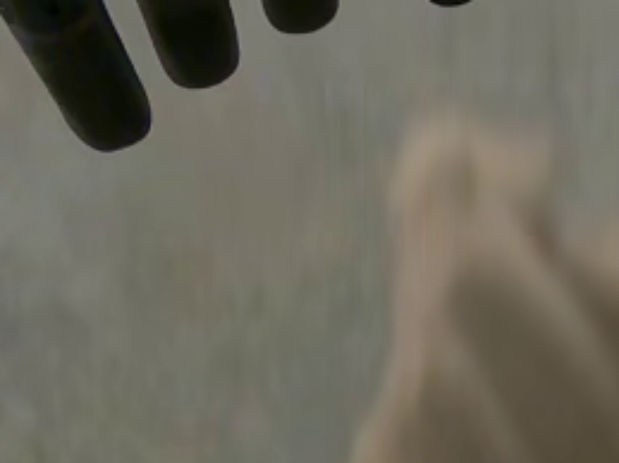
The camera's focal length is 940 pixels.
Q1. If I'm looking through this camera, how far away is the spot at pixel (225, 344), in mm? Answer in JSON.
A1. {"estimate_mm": 527}

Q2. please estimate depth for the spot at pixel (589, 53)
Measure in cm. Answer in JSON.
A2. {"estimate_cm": 52.2}

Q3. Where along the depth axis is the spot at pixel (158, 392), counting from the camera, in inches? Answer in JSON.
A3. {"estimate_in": 20.8}

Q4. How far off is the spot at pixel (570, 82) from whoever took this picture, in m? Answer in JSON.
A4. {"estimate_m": 0.522}

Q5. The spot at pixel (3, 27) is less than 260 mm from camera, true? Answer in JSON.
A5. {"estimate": false}

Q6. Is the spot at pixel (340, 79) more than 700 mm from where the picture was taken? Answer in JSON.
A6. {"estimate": false}

